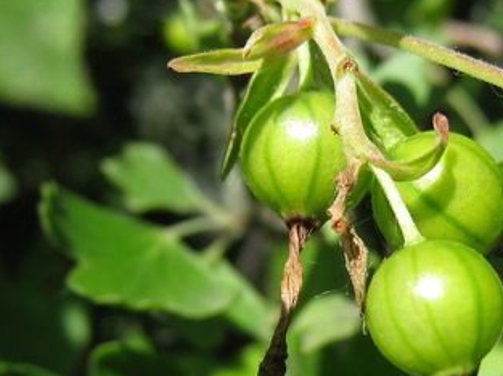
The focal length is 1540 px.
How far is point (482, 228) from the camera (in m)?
0.091
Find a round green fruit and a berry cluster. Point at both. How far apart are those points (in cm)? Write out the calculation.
Round green fruit: pixel (436, 309), depth ~ 8.5 cm
Berry cluster: pixel (428, 264), depth ~ 8.6 cm
Difference in the image plane ~ 0.2 cm
Depth difference = 8.6 - 8.5 = 0.1 cm
Straight-line distance = sqrt(difference in the image plane**2 + depth difference**2) = sqrt(0.2**2 + 0.1**2) = 0.2 cm
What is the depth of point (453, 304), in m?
0.085
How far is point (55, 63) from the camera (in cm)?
6.4
